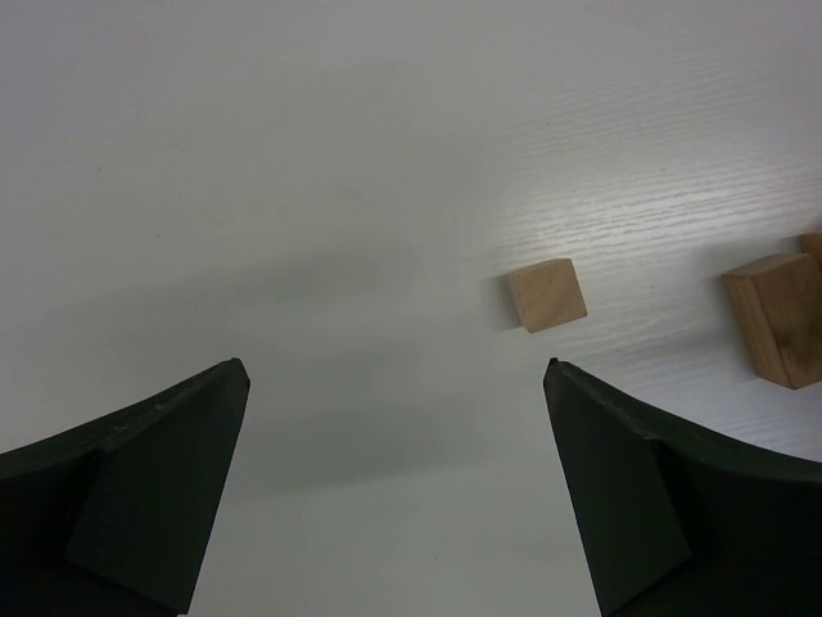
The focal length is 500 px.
The small tan cube at (547, 295) less wide than 0.05 m? Yes or no?
Answer:
yes
Can you measure the small tan cube at (547, 295) to the larger tan block at (775, 318)? [m] Number only.
Answer:
0.108
